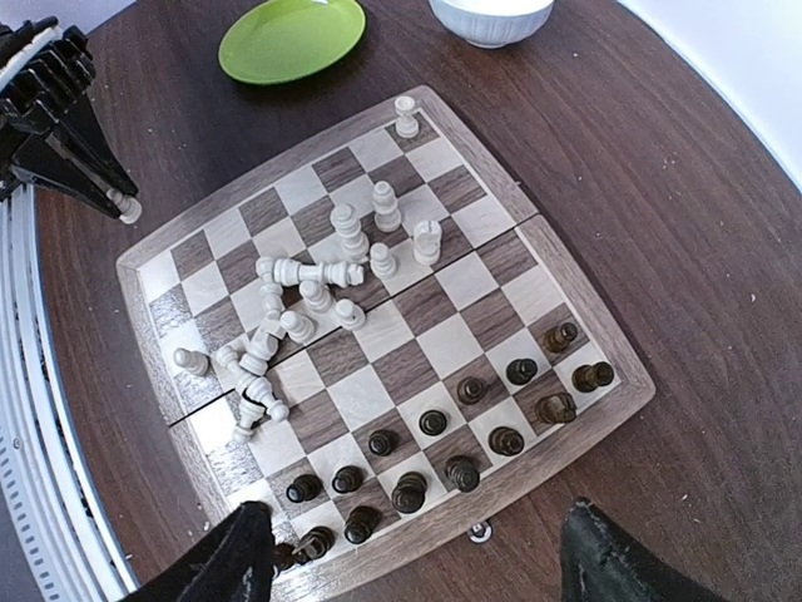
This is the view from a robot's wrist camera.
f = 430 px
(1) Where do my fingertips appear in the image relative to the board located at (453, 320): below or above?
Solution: Below
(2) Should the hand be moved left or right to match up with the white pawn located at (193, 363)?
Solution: left
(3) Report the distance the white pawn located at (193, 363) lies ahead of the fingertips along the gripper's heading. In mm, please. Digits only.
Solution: 142
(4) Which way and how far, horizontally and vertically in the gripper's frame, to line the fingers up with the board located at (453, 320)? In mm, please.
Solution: right by 25 / down by 28
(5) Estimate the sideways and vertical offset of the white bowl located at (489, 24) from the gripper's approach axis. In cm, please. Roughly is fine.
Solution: right by 7 / up by 17
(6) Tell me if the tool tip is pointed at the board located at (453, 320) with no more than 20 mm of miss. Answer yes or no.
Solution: No
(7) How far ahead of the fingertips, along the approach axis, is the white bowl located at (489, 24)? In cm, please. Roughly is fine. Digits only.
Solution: 30
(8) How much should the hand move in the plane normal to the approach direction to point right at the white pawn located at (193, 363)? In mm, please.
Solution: left by 135 / down by 47
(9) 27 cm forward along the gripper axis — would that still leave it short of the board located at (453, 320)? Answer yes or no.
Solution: No
